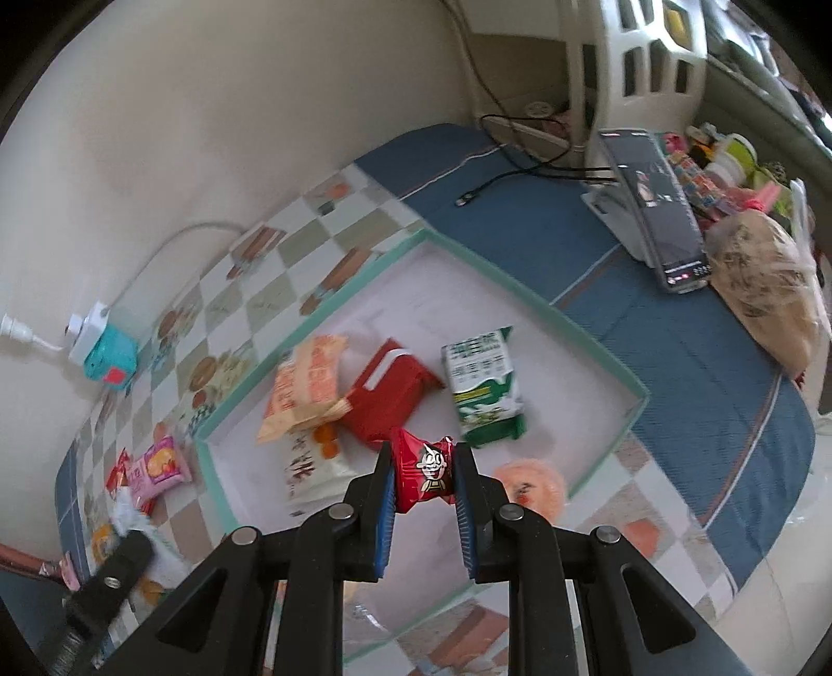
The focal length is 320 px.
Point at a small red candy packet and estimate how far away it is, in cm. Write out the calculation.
Position in the image: (391, 386)
Edges: (351, 431), (418, 360)
Span in the image = sqrt((418 - 351)**2 + (431 - 360)**2) = 98 px
Physical span ~ 6.5 cm
Depth = focal length * physical span / span in the image = 320 * 6.5 / 98 = 21.2 cm
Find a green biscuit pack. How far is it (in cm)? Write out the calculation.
Position in the image: (478, 364)
Edges: (475, 336), (495, 440)
Span in the image = sqrt((495 - 475)**2 + (440 - 336)**2) = 106 px
Physical span ~ 6.9 cm
Depth = focal length * physical span / span in the image = 320 * 6.9 / 106 = 20.8 cm
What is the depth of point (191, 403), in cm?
29.2
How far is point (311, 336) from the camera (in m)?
0.265
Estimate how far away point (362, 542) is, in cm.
7.0
